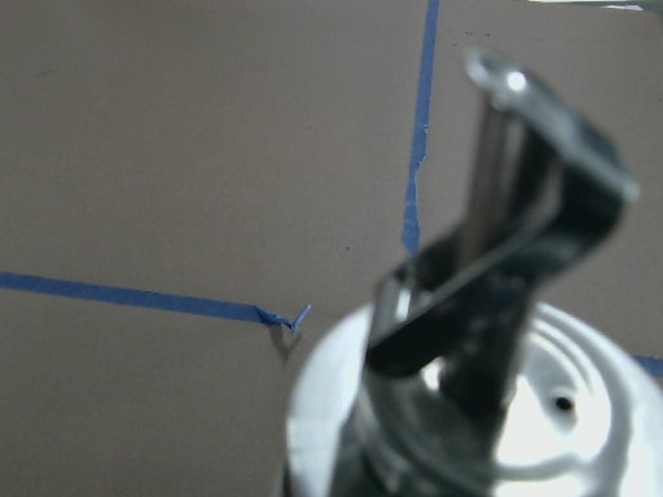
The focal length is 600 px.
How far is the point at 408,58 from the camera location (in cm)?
47.8

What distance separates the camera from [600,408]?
0.15 metres

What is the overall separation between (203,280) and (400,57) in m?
0.27

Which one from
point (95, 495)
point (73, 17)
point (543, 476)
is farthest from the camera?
point (73, 17)

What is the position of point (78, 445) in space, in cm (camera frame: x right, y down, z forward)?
(-10.4, 8.1, 24.7)

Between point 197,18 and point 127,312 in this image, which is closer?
point 127,312

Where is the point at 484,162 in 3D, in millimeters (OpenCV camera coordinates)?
(32, -18, 124)

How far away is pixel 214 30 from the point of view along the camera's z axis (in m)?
0.50

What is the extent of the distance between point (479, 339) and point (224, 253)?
20.9 centimetres

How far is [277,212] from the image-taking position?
0.35 m

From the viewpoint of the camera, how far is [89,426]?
9.95 inches

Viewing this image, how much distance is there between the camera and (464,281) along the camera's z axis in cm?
12.6

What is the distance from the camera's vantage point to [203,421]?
0.26 meters

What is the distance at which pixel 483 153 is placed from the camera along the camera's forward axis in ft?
0.40

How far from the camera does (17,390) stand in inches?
10.38

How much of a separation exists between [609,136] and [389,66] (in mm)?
170

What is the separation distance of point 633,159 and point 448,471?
1.063 ft

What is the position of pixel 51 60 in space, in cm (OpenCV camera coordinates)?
(-21.7, -14.6, 46.1)

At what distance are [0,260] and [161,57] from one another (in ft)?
0.73

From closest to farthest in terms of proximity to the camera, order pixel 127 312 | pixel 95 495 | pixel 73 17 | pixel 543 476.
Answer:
pixel 543 476 < pixel 95 495 < pixel 127 312 < pixel 73 17

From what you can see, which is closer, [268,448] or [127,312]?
[268,448]

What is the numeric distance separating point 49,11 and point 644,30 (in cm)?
52.1

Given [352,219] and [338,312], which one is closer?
[338,312]
